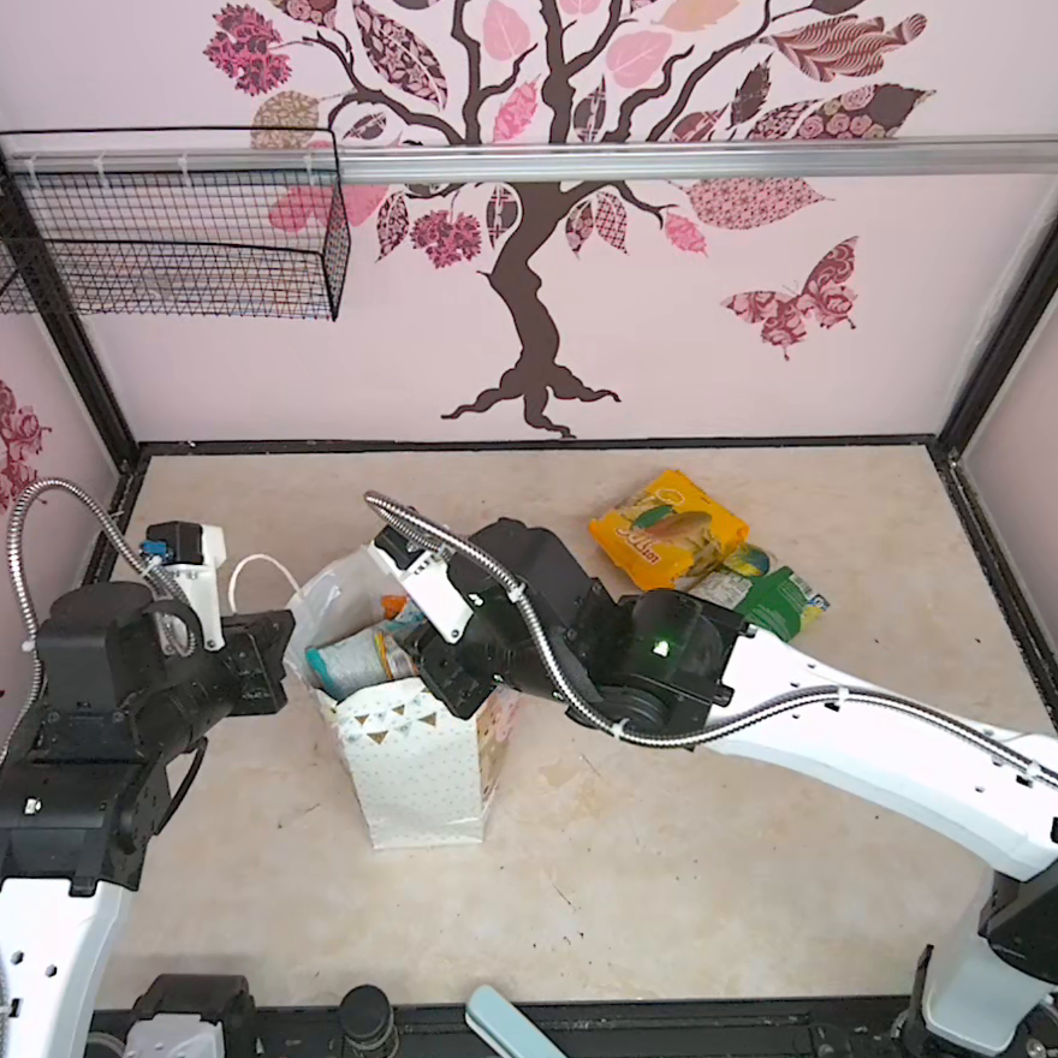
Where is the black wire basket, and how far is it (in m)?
(253, 221), 0.964 m
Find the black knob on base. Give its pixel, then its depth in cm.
(366, 1012), 68.7 cm
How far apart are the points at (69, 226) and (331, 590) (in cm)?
53.6
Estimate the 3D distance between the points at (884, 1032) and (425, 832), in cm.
44.7
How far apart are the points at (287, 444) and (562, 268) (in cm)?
47.8
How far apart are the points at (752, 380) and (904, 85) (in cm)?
40.1
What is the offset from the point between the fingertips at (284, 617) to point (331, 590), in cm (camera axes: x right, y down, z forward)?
2.1, -1.5, 8.9
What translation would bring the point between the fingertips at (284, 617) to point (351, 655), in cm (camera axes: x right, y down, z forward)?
4.1, 4.3, 7.9
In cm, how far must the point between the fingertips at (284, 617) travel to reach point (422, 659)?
17.3
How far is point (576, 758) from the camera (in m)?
0.941
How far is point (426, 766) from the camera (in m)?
0.749
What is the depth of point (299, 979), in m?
0.801
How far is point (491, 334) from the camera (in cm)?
114.6
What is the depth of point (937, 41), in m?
0.875
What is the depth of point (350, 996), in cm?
69.9
